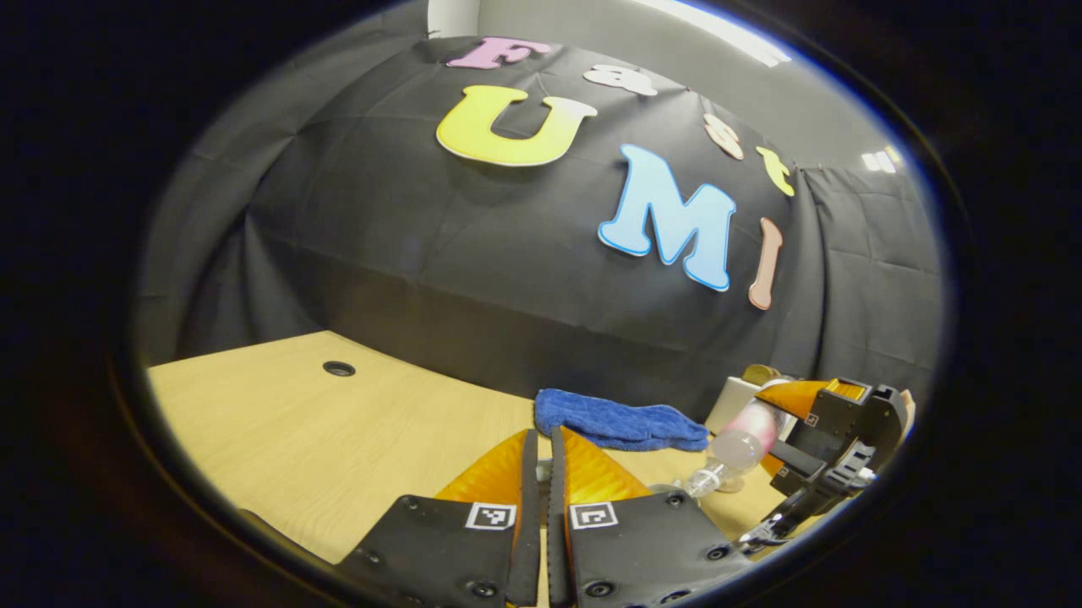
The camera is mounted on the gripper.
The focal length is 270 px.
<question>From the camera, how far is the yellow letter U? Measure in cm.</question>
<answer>43.7cm</answer>
